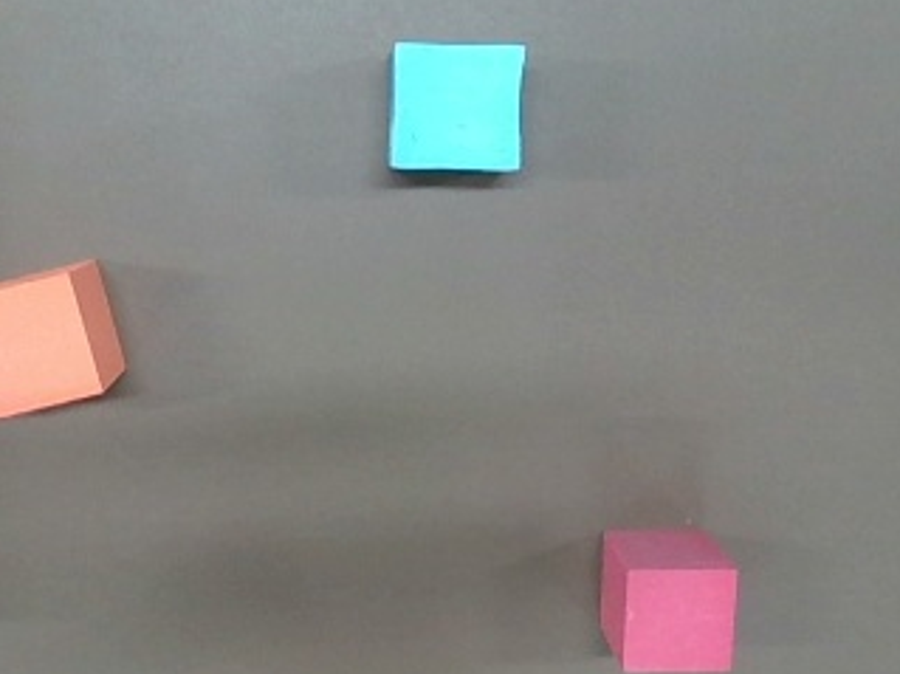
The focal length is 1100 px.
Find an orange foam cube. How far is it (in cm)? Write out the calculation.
Location: (40, 337)
Edges: (24, 278), (58, 403)
Apparent size = √((58 - 24)² + (403 - 278)²) = 130 px
Physical size ≈ 6.4 cm
Depth = focal length × physical size / apparent size = 1100 × 6.4 / 130 = 54.2 cm
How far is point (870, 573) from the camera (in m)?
0.63
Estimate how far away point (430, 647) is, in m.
0.64
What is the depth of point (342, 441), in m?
0.61
